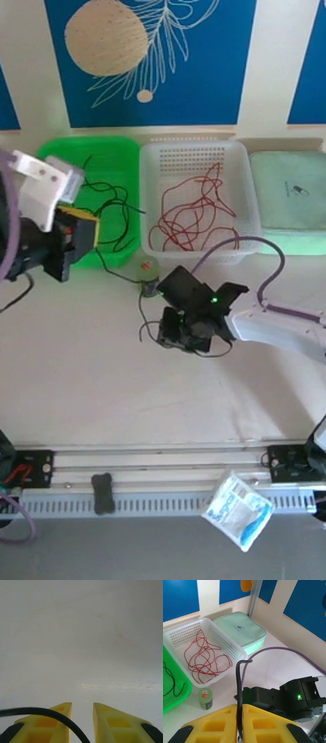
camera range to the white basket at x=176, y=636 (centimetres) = 64
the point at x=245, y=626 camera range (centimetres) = 74
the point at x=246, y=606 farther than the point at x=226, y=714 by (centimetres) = 86
